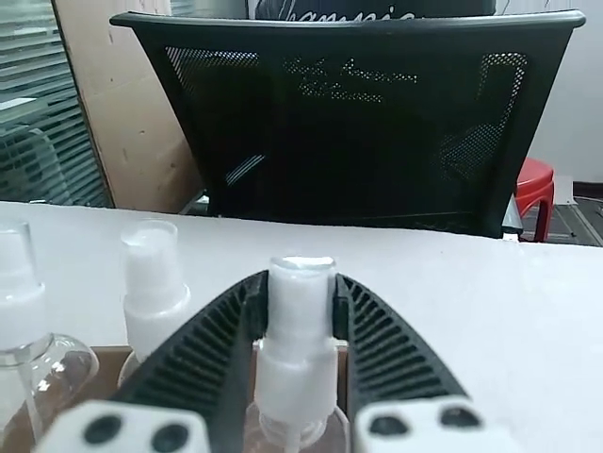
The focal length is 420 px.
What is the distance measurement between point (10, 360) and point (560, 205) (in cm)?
214.5

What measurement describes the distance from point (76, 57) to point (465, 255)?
3.182ft

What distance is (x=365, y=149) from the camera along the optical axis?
50.5 cm

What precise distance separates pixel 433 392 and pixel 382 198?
49.0cm

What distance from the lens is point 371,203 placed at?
573 millimetres

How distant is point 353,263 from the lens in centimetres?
37.3

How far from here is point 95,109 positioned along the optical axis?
103.6cm

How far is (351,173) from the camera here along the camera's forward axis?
537mm

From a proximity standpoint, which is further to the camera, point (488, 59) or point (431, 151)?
point (431, 151)

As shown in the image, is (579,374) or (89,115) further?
(89,115)

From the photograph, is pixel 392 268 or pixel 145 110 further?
pixel 145 110

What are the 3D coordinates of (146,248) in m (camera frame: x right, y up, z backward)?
(-0.051, -0.007, -0.131)

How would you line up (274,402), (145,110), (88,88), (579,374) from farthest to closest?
(145,110) → (88,88) → (579,374) → (274,402)

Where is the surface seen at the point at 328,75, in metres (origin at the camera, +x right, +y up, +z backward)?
(0.018, 0.150, -0.424)

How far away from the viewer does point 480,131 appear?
1.549 feet

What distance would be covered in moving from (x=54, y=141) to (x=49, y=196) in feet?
0.422

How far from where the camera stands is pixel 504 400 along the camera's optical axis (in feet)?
0.846

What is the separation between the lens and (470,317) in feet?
1.046

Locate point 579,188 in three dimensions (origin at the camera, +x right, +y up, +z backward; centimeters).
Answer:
(120.5, 17.3, -190.8)

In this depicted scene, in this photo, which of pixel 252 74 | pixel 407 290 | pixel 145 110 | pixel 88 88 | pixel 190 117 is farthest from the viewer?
pixel 145 110

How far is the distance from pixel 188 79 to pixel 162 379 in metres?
0.477

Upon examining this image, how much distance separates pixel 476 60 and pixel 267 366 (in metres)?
0.356

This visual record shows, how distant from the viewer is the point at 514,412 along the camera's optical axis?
0.823ft
